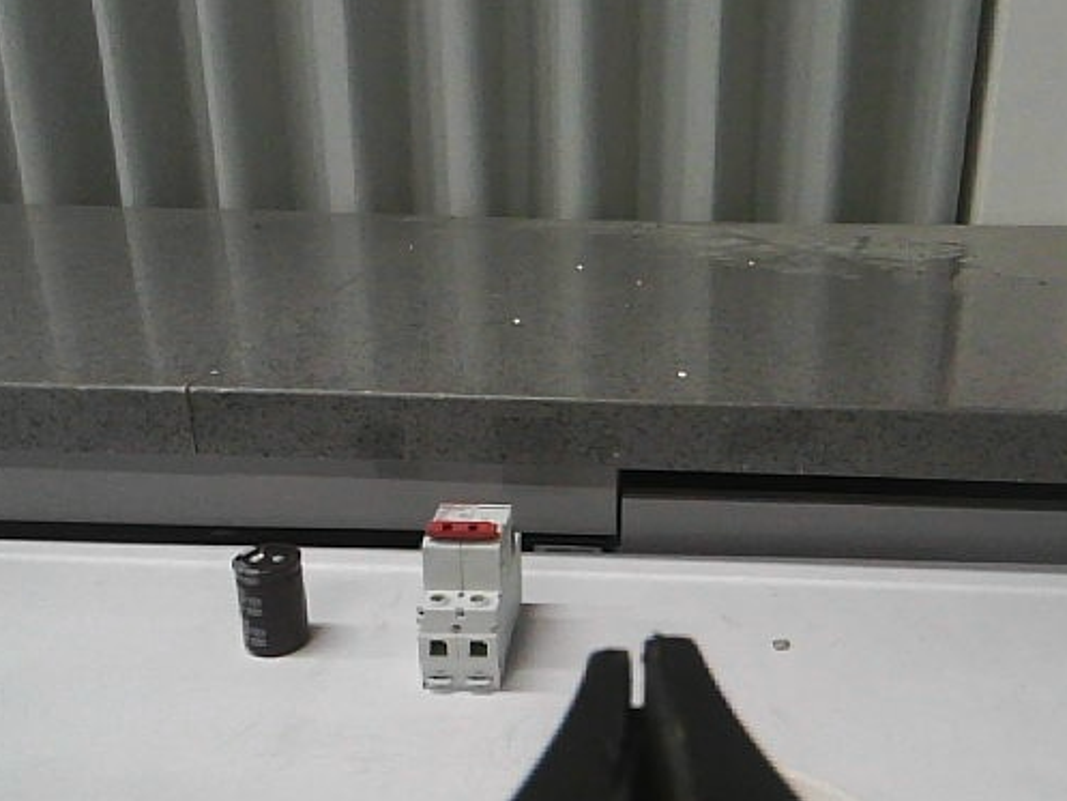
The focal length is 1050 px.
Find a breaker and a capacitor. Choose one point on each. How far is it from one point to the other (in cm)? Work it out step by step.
Breaker: pixel (471, 552), depth ~ 46.6 cm
Capacitor: pixel (269, 580), depth ~ 48.2 cm
Offset across the image ~ 9.5 cm
Depth offset = 48.2 - 46.6 = 1.6 cm
Straight-line distance = sqrt(offset across the image**2 + depth offset**2) = sqrt(9.5**2 + 1.6**2) = 9.6 cm
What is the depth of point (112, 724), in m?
0.45
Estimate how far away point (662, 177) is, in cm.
113.1
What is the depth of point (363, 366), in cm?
60.1
